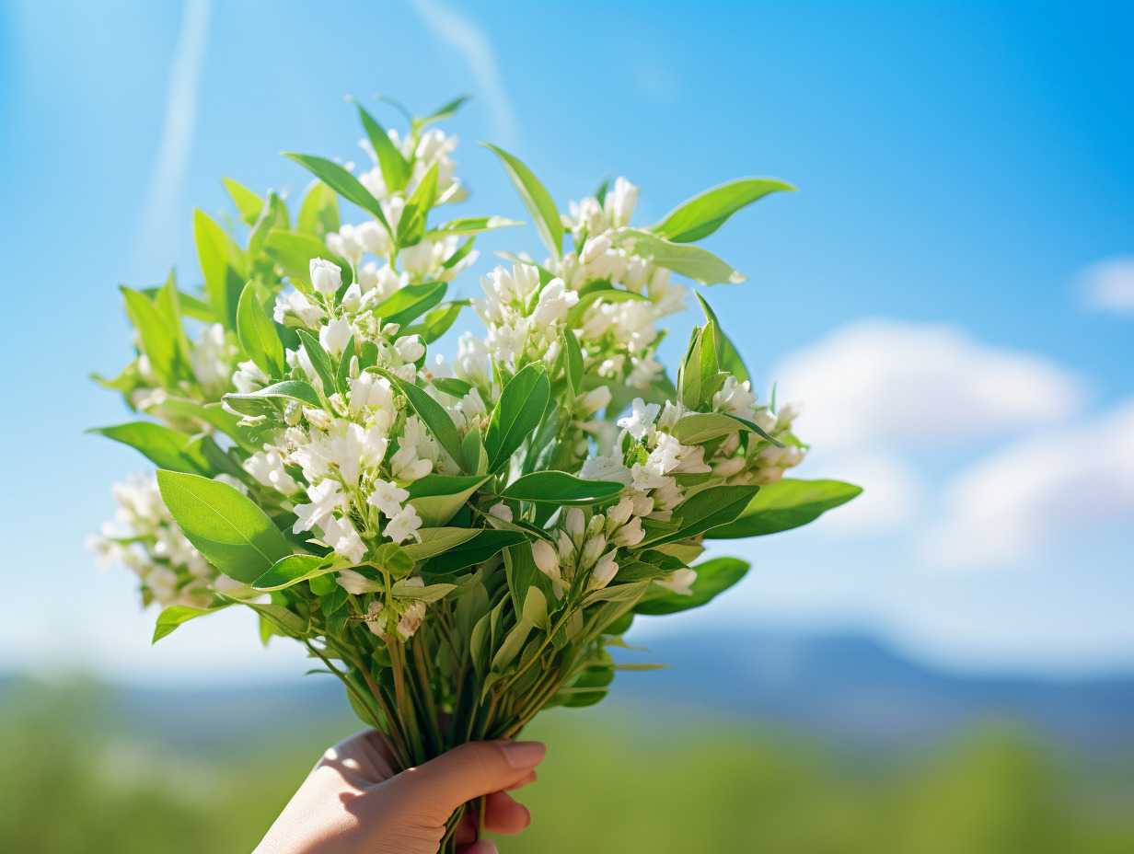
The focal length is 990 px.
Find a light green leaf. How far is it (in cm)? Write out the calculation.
Position in the image: (786, 507)
Endpoints: (705, 535), (861, 487)
Size in pixels = sqrt((861 - 705)^2 + (535 - 487)^2) = 163 px
True size: about 6.4 cm
Distance from the camera = focal length * true size / size in pixels = 990 * 6.4 / 163 = 38.9 cm
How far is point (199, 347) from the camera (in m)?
0.422
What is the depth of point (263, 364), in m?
0.344
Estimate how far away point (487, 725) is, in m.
0.385
